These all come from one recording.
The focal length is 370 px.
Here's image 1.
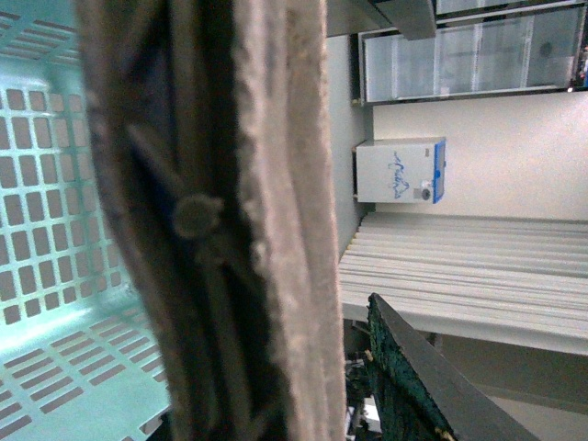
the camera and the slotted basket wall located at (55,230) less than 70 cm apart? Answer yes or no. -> yes
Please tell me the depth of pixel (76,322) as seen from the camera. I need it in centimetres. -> Looks like 31.6 cm.
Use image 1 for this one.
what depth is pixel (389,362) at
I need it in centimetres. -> It's about 8.2 cm away.
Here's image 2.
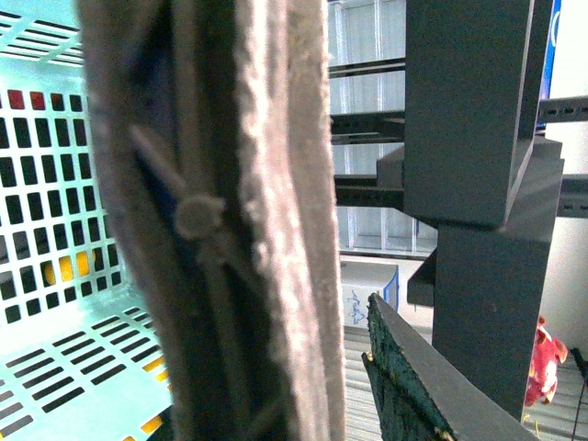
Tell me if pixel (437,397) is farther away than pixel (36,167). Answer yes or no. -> no
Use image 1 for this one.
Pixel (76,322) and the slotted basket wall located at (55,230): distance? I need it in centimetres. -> Roughly 8.2 cm in a straight line.
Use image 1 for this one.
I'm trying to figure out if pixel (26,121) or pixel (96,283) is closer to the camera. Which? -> Pixel (26,121).
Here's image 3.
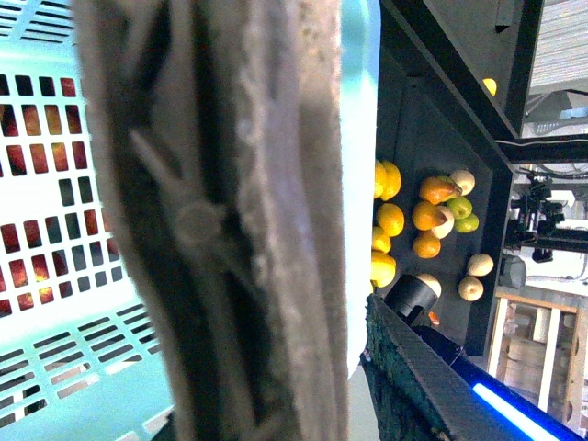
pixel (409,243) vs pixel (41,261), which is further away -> That would be pixel (409,243).
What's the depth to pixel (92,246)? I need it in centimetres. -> Roughly 30.3 cm.
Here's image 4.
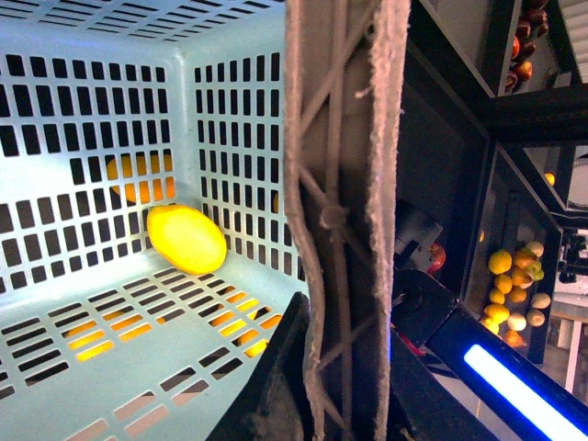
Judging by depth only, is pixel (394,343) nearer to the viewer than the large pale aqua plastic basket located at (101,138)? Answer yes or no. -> yes
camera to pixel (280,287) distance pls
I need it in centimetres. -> Its depth is about 31.1 cm.
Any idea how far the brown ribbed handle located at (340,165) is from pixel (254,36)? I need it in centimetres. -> That's roughly 22.1 cm.
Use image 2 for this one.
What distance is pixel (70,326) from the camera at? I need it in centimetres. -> Looks like 31.1 cm.
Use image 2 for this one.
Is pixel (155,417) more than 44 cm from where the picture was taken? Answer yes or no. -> no
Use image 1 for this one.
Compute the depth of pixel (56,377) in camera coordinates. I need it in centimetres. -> Looks like 26.8 cm.
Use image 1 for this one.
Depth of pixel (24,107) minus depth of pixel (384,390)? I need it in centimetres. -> That's about 18.3 cm.
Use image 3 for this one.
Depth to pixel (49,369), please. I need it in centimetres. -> Somewhere near 25.0 cm.
